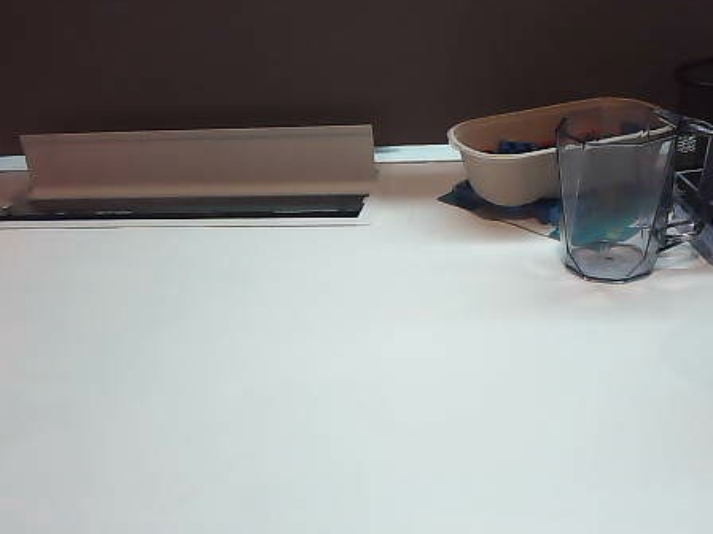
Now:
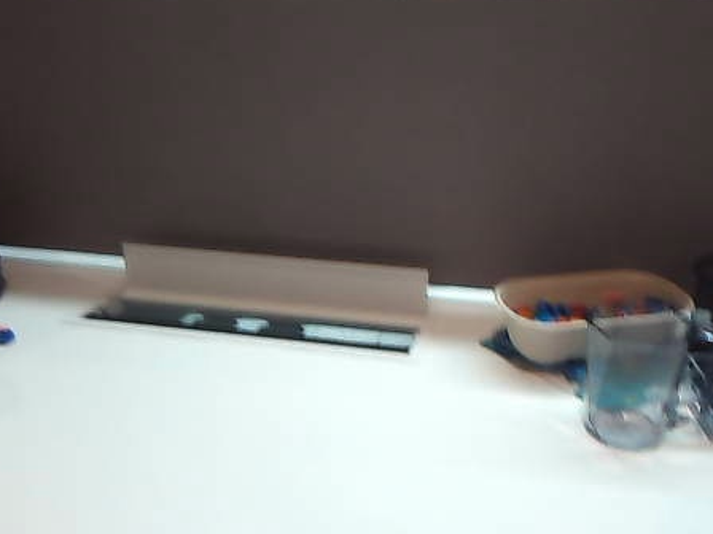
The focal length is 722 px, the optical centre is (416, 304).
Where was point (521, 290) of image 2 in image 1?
[479, 128]
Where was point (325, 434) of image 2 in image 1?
[264, 307]
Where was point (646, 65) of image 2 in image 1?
out of view
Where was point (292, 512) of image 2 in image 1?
[226, 390]
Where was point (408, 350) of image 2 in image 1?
[358, 214]
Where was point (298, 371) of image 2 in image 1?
[232, 248]
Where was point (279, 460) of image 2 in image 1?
[210, 338]
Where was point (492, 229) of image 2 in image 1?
[440, 68]
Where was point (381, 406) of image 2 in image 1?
[329, 272]
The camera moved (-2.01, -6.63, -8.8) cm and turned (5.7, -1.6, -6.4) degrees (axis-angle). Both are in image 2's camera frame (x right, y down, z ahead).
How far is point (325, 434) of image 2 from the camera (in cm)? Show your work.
Same point in image 1: (264, 307)
Lens distortion: small
Without the rotation = (264, 307) rotated by (-5.7, 1.6, 6.4) degrees = (281, 363)
Disparity in y = 363 - 434 = -71 px
Pixels from centre = 363 - 304 = 59 px
Depth = (focal length * move down - pixels from centre * move ahead) / disparity = (722 * (-6.63) - 59 * (-8.8)) / (-71) = (-4786.86 - (-519.2)) / (-71) = -4267.66 / (-71) = 60.1 cm
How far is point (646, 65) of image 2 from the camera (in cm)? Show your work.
Same point in image 1: out of view, so can't triangulate
Depth ~ 67.8 cm
